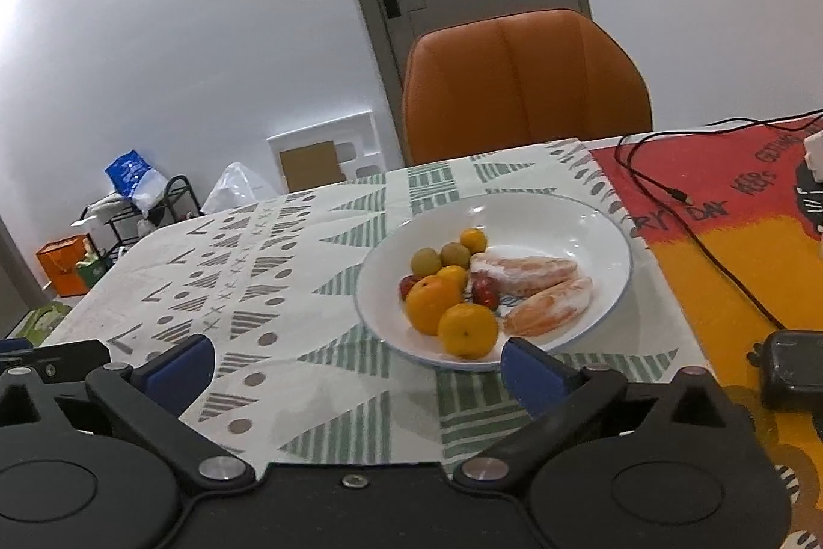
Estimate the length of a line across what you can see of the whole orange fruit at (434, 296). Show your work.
Physical size: about 4.0 cm
Opposite edges: (412, 325), (448, 279)
Size in pixels = sqrt((448 - 412)^2 + (325 - 279)^2) = 58 px
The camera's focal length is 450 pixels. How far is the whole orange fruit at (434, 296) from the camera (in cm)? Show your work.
Depth = focal length * physical size / size in pixels = 450 * 4.0 / 58 = 31.0 cm
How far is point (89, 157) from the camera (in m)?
2.029
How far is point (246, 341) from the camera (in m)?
0.377
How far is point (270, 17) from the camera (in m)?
1.630
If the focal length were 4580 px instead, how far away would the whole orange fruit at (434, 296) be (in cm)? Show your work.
Depth = focal length * physical size / size in pixels = 4580 * 4.0 / 58 = 315.9 cm
